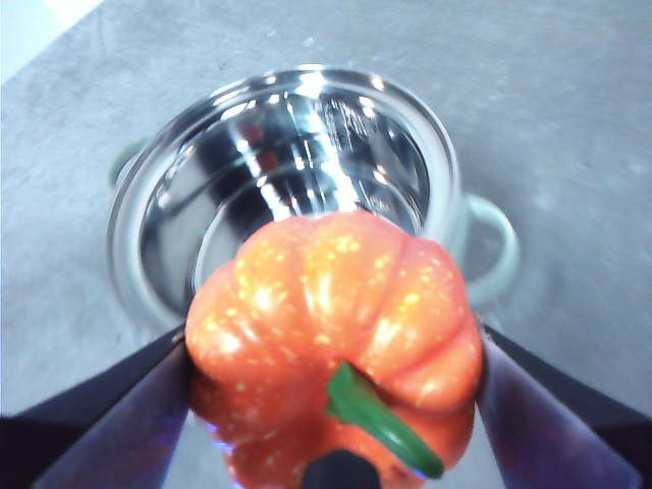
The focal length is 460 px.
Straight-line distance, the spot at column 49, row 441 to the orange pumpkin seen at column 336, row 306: 5.9 cm.
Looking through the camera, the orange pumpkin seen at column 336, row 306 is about 10.7 cm away.
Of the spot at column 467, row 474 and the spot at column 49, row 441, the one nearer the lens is the spot at column 49, row 441.
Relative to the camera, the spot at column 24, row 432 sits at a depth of 6.9 cm.
